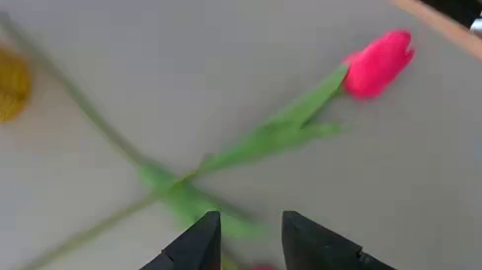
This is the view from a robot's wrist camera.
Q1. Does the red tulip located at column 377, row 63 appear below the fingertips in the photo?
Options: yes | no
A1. no

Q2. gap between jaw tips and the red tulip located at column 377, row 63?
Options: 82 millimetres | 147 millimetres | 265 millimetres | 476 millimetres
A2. 147 millimetres

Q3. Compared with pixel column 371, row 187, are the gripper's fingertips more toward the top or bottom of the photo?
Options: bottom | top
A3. bottom

